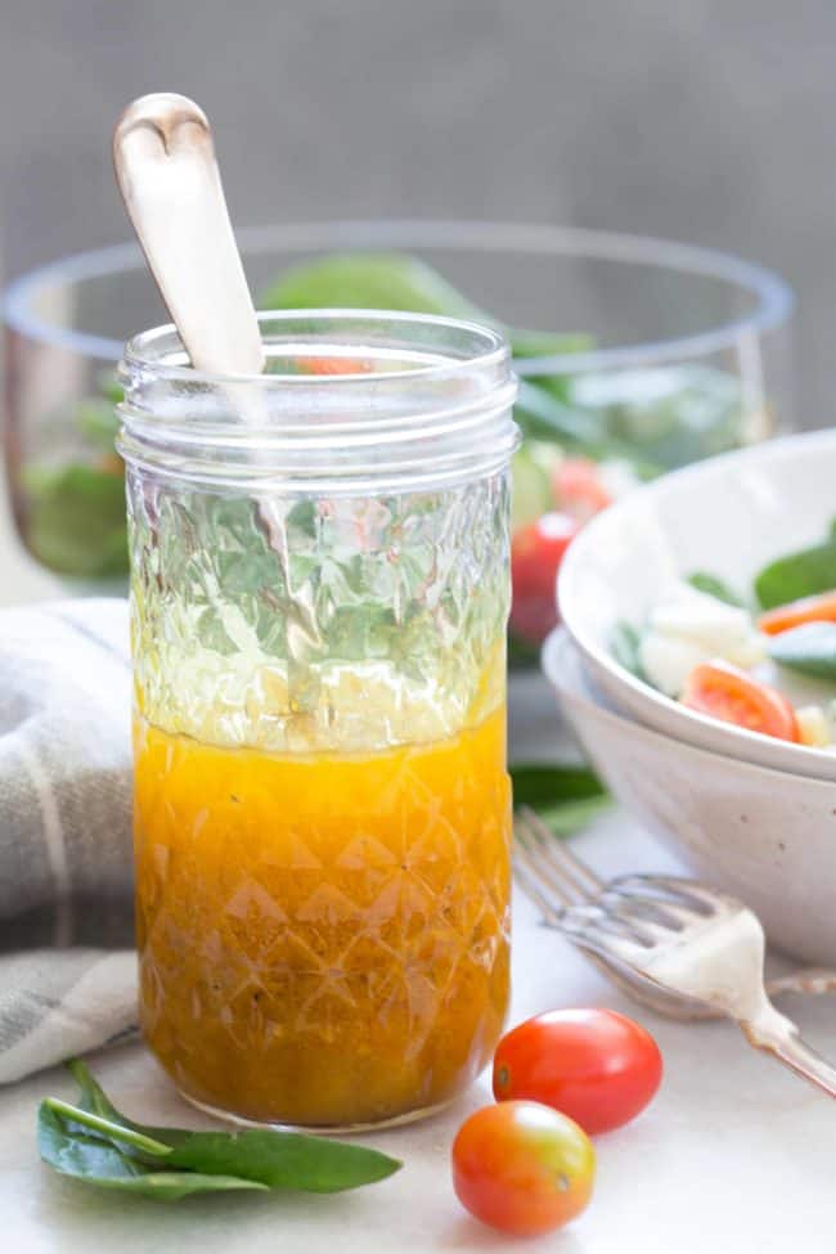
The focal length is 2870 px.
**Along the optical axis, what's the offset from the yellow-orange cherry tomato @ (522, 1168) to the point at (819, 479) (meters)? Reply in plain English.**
by 0.217 meters

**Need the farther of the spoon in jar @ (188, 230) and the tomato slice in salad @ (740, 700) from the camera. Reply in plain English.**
The farther one is the tomato slice in salad.

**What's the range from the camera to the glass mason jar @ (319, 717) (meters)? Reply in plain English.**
About 0.490 meters.

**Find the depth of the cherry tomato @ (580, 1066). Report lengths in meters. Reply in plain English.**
I'd estimate 0.499 meters.

